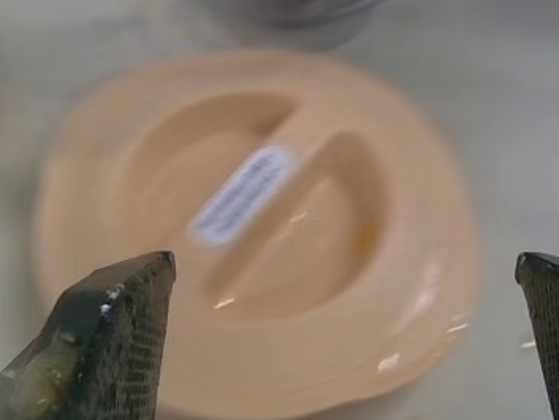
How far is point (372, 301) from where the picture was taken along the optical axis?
0.552 ft

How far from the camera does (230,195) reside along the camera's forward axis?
0.181 metres

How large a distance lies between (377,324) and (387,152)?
0.057 m

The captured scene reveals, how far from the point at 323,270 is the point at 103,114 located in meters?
0.090

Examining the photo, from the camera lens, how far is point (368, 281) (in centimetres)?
17.1

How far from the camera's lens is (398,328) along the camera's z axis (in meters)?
0.166

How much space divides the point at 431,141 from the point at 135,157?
0.093m

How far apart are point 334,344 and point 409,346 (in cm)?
2.0

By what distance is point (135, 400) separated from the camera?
0.079m

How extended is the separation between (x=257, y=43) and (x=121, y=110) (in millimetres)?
64

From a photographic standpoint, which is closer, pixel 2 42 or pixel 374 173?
pixel 374 173

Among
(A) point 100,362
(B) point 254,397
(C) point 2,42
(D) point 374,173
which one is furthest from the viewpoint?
(C) point 2,42

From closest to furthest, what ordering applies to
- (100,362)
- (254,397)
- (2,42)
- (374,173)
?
(100,362)
(254,397)
(374,173)
(2,42)

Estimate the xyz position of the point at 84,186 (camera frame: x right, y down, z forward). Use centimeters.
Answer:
(-5.8, -0.7, 18.8)

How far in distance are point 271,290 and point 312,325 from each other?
1.8cm

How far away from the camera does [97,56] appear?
24.0cm

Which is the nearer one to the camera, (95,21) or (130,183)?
(130,183)

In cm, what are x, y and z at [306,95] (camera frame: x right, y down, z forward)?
(0.9, -3.7, 20.7)

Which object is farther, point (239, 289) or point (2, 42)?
point (2, 42)

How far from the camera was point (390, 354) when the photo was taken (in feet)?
0.529

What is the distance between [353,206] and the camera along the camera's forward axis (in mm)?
189

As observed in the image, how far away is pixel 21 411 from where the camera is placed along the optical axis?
0.193 feet

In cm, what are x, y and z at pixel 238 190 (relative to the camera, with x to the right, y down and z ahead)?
(-1.2, -0.5, 18.1)
